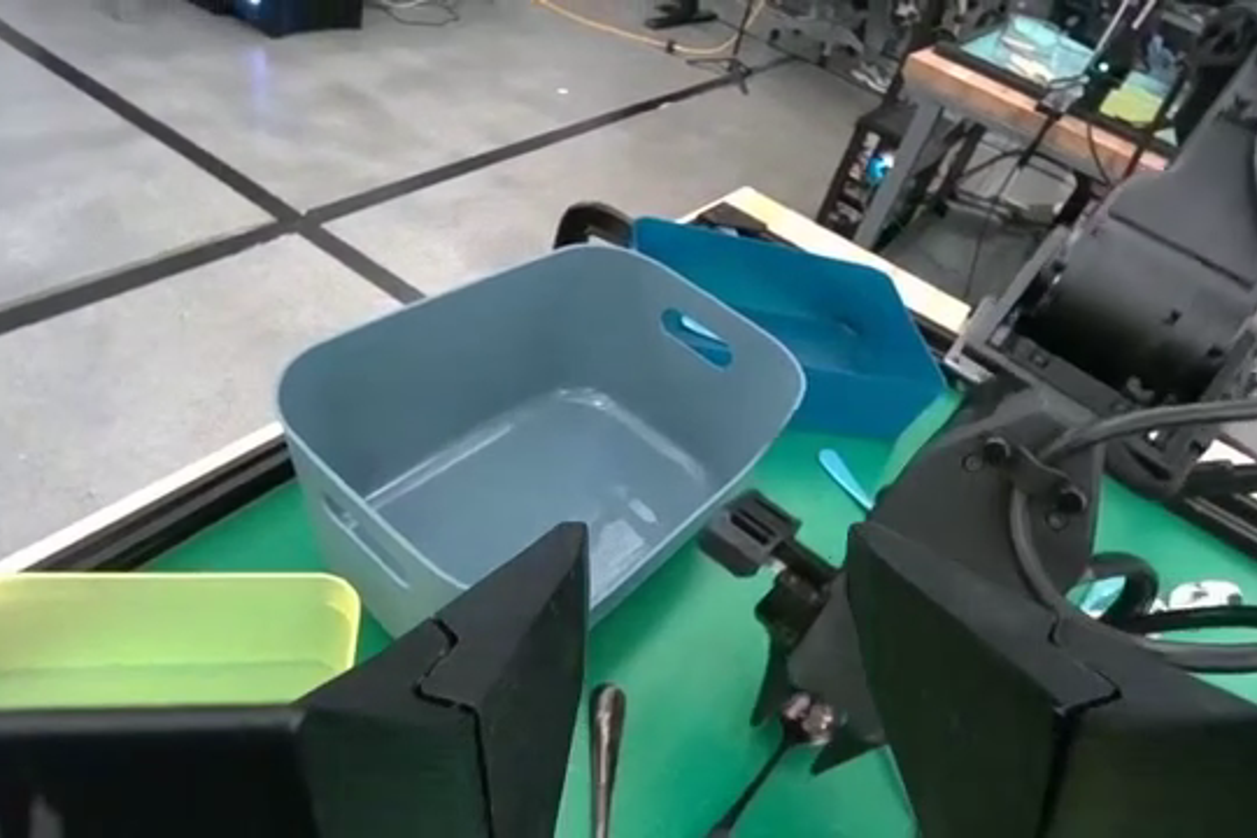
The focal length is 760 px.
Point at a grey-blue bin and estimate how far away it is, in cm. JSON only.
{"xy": [510, 410], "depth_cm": 53.2}
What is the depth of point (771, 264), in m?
0.706
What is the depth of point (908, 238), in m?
2.536
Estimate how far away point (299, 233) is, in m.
1.994
